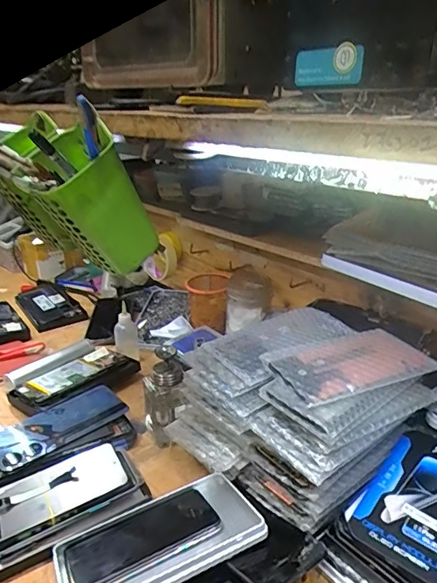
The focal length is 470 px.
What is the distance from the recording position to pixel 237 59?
393mm

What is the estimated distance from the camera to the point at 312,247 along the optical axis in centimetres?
71.3

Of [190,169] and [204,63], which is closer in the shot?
[204,63]

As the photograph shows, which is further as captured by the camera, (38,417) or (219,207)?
(219,207)

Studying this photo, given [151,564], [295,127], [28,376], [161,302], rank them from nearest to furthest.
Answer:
1. [295,127]
2. [151,564]
3. [28,376]
4. [161,302]

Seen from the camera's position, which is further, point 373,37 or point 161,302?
point 161,302

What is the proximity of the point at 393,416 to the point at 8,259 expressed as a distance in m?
0.930

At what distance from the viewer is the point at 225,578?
41.5 centimetres

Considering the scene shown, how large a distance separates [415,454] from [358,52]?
385 mm

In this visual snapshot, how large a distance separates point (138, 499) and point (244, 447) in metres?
0.123

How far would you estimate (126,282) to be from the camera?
1000 millimetres

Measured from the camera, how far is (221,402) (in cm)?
47.7

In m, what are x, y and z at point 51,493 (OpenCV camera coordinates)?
(-0.171, 0.207, 0.481)

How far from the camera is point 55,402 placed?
0.616 meters

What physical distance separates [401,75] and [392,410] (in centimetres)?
31.1

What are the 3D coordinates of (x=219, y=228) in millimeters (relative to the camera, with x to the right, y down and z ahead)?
(2, -99, 734)

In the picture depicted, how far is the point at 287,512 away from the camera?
459 millimetres

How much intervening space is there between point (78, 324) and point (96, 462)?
15.88 inches

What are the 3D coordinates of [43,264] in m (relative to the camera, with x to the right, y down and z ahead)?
(-0.388, -0.061, 1.039)

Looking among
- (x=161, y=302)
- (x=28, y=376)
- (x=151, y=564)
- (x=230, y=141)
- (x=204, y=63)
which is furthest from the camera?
(x=161, y=302)

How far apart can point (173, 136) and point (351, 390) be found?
0.922 feet

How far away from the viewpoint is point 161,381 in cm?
57.0

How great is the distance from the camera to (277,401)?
1.473 feet
